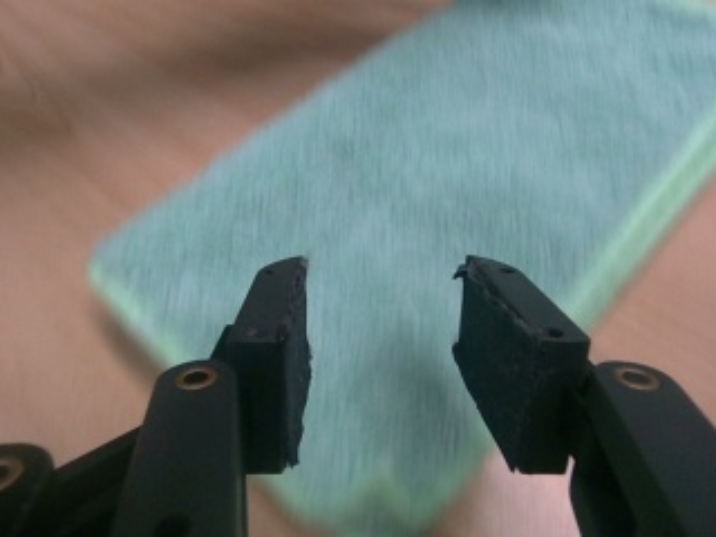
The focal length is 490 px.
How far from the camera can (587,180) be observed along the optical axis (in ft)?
0.56

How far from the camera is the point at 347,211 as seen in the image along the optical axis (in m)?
0.17

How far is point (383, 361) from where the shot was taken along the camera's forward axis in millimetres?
139

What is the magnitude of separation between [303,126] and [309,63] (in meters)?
0.05

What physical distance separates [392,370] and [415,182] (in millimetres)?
74

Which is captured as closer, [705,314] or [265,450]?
[265,450]

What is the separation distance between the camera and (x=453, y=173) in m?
0.18

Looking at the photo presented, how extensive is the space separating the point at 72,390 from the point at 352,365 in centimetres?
8.3

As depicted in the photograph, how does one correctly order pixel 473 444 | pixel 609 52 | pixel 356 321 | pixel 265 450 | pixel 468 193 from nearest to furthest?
pixel 265 450 → pixel 473 444 → pixel 356 321 → pixel 468 193 → pixel 609 52

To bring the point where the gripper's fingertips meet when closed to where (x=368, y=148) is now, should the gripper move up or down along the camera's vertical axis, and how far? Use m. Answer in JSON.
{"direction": "up", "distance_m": 0.053}

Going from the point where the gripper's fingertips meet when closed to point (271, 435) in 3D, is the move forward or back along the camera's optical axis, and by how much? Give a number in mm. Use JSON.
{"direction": "back", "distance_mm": 38}

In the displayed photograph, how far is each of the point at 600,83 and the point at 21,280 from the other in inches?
9.19

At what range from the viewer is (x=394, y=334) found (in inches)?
5.65

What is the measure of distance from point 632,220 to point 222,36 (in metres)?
0.21

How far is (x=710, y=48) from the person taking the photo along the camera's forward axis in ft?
0.67

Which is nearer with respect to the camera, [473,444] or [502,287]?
[502,287]

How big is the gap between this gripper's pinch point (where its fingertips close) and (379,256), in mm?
49

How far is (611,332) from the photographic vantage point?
0.14 m

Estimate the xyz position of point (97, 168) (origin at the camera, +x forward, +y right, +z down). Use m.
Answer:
(0.198, -0.108, -0.041)

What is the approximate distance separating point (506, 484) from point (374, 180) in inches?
4.32

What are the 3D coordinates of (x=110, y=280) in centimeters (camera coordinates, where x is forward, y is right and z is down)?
(16.3, -8.5, 0.4)

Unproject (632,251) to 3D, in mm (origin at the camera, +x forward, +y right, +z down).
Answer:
(153, 85, -5)

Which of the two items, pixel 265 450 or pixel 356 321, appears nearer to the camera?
pixel 265 450

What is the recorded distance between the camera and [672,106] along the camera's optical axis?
0.19 m

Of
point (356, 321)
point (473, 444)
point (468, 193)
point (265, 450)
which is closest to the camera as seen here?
point (265, 450)

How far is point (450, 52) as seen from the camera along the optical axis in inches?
8.80

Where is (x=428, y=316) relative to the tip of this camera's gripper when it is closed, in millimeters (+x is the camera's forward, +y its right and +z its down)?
(34, 15, 8)
